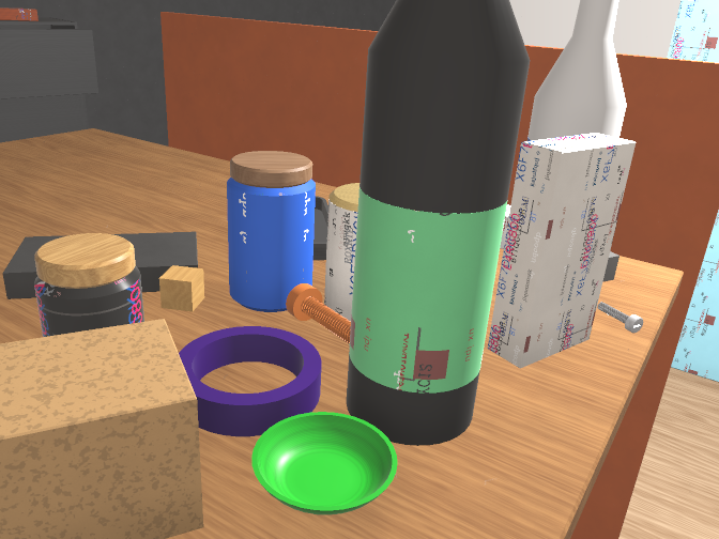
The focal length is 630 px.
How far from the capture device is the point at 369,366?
1.285ft

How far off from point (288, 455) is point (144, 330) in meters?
0.11

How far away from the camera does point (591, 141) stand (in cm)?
46.2

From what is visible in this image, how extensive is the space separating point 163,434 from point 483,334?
199 mm

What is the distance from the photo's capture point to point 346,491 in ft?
1.16

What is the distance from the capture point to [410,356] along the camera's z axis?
0.38 metres

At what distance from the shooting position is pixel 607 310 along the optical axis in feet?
1.90

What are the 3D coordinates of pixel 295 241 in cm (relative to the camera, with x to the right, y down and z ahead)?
(-5.3, -2.4, 52.8)

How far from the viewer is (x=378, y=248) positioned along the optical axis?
0.36 m

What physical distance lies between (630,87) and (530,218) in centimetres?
49.8

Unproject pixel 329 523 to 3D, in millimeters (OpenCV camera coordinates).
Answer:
(-16, 136, 337)

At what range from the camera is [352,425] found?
388 millimetres

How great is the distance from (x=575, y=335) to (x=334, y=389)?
0.21 metres

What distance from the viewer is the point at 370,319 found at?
38.0 cm

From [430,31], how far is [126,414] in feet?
0.76

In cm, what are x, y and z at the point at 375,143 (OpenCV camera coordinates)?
(0.8, -6.9, 34.4)

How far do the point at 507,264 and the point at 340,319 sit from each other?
13.6cm

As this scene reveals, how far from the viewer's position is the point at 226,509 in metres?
0.34
